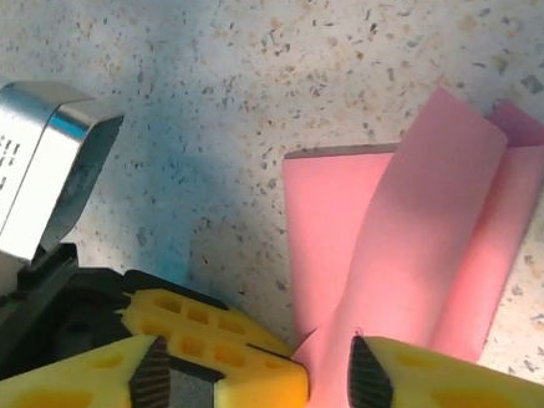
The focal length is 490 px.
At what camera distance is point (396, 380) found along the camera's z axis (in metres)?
0.073

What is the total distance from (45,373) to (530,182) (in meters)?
0.107

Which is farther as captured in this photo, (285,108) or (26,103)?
(285,108)

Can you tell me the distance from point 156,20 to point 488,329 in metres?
0.165

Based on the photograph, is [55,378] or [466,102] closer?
[55,378]

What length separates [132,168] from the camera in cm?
22.0

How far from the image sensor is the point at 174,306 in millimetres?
170

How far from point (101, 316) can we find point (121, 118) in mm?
60

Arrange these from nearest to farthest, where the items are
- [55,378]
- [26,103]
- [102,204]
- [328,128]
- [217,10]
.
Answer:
[55,378], [26,103], [328,128], [217,10], [102,204]

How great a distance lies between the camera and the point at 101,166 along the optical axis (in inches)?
5.90

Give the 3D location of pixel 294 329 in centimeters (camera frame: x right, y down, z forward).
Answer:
(0.7, 4.2, 16.8)

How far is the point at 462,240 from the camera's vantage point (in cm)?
12.3

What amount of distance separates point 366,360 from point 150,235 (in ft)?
0.497

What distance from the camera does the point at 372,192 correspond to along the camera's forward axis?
0.467 ft

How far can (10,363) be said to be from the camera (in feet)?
0.388

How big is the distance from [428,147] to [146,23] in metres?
0.136

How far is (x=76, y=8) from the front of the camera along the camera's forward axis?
0.237 m

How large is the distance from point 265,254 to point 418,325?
0.196 feet

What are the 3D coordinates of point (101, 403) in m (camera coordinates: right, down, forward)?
(-0.023, 0.027, 0.067)

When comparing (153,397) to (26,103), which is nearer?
(153,397)

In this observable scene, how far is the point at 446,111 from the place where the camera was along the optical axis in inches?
4.82

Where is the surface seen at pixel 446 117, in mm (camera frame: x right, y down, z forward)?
(43, -22, 122)

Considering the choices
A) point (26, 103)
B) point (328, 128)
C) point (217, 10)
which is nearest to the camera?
point (26, 103)
